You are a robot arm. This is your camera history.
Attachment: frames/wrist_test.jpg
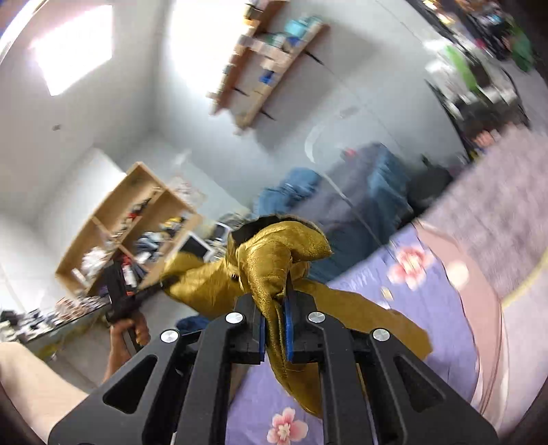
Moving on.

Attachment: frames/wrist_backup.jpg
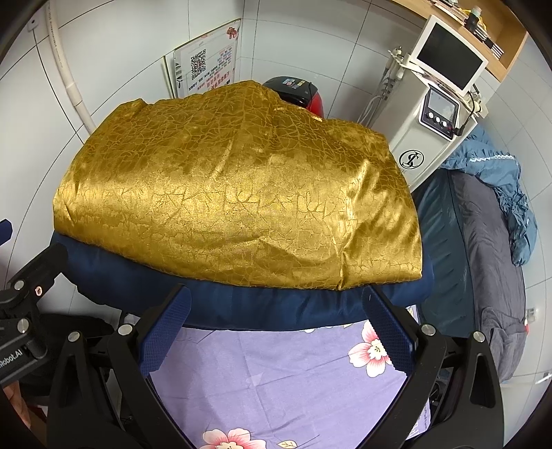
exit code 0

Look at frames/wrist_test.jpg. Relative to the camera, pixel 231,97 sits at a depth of 162 cm.
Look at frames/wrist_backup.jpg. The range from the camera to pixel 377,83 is 98 cm.
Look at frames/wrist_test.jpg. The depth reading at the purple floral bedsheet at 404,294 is 46 cm.
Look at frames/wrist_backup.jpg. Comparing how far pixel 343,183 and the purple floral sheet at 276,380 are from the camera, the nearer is pixel 343,183.
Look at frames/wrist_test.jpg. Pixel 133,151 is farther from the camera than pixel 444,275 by 205 cm.
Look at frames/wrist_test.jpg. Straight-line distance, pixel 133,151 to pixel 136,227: 139 cm.
